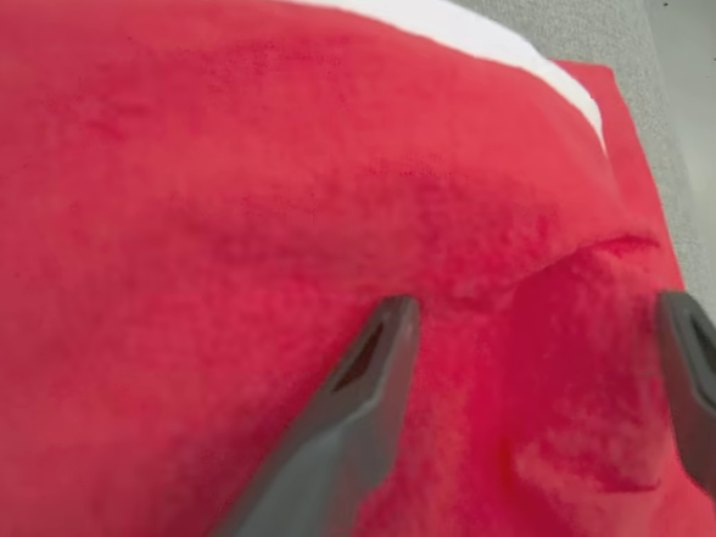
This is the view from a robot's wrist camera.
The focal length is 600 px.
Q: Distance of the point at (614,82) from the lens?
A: 19.5 cm
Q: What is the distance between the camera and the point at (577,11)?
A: 22.6 cm
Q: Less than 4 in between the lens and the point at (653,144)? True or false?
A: False
